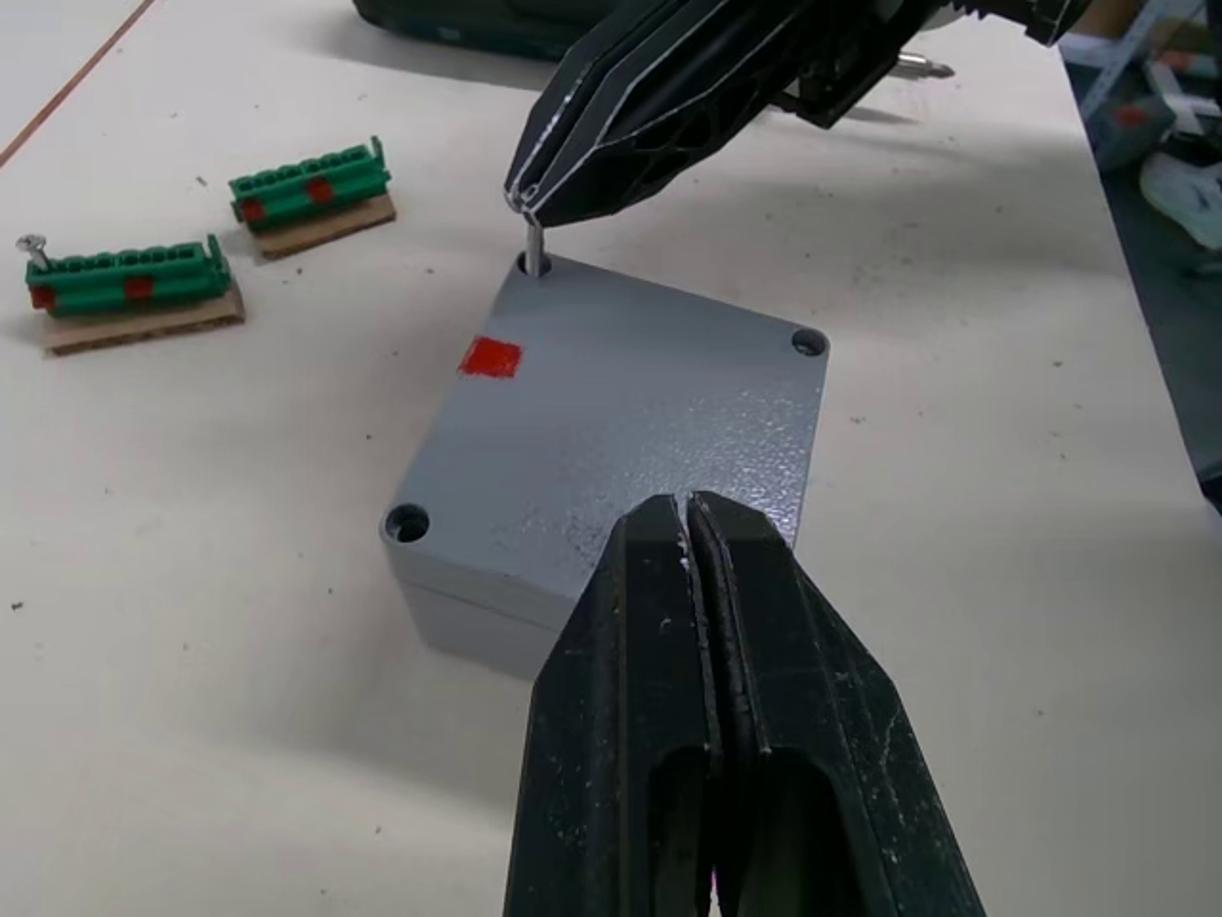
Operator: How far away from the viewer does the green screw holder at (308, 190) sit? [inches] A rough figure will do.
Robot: Roughly 9 inches.
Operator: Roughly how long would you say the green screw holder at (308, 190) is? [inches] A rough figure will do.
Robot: Roughly 2 inches.
